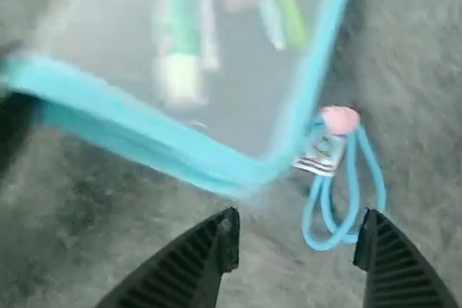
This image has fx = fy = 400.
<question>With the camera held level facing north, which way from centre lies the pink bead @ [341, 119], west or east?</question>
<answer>east</answer>
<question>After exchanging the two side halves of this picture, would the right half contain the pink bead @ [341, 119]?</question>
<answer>no</answer>
